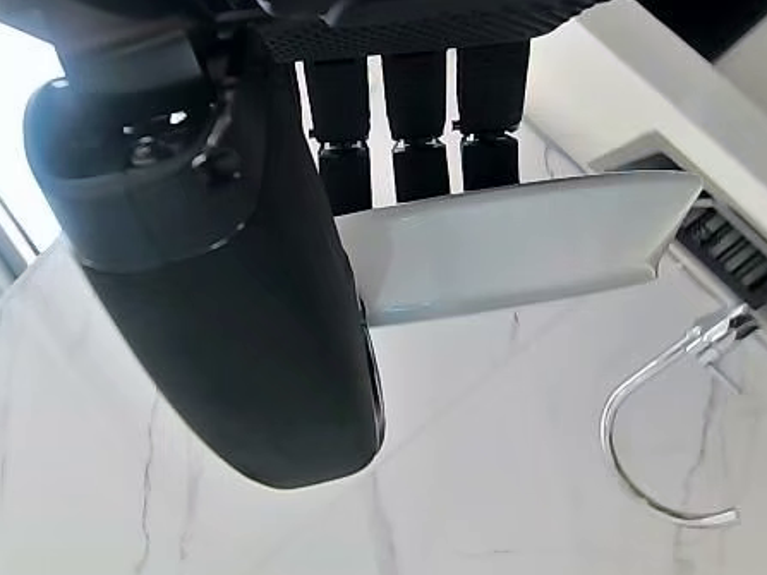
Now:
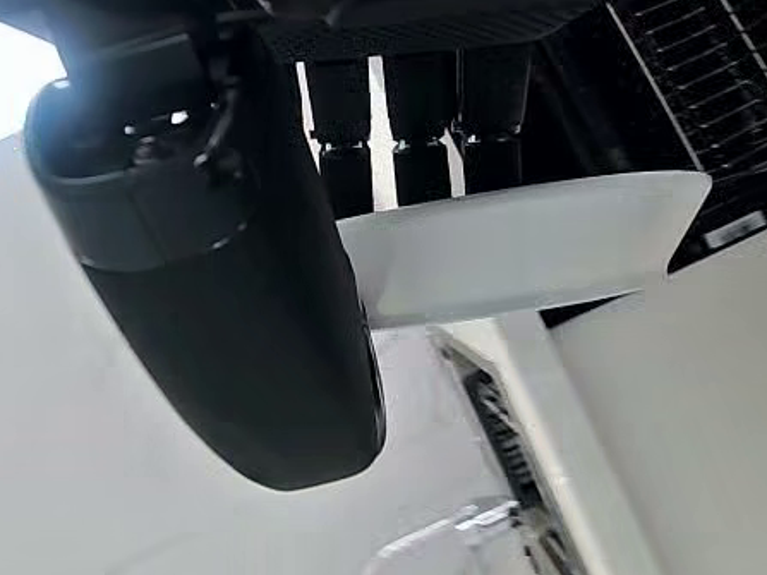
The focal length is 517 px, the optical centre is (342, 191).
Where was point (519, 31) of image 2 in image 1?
on the gripper
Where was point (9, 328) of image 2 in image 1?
hidden
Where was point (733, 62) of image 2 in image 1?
out of view
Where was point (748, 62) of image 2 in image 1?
out of view
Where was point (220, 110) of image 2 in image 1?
on the gripper
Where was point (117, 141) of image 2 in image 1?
on the gripper
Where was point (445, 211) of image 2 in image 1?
moved
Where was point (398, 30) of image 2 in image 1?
on the gripper
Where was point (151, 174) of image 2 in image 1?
on the gripper
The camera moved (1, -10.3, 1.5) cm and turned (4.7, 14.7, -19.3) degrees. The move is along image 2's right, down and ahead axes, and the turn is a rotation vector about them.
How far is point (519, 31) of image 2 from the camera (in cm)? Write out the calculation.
Match in image 1: it moves with the camera, so can't triangulate
Depth by eye: about 10.3 cm
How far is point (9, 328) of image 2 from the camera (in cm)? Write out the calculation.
Match in image 1: hidden, so can't triangulate
Depth by eye: about 86.8 cm
